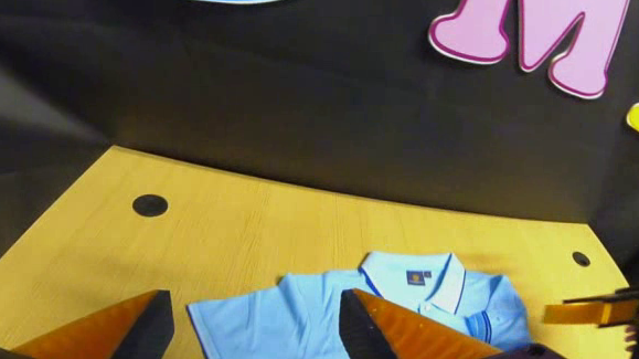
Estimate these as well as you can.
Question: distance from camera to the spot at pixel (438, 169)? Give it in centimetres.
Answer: 53.3 cm

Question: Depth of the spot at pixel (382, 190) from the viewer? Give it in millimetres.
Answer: 567 mm

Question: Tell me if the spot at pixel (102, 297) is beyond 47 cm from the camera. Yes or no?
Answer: no

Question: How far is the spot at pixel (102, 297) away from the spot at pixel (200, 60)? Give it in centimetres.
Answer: 33.8 cm

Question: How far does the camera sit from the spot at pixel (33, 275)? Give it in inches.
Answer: 12.0 in

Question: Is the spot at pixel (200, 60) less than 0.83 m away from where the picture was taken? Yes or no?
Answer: yes

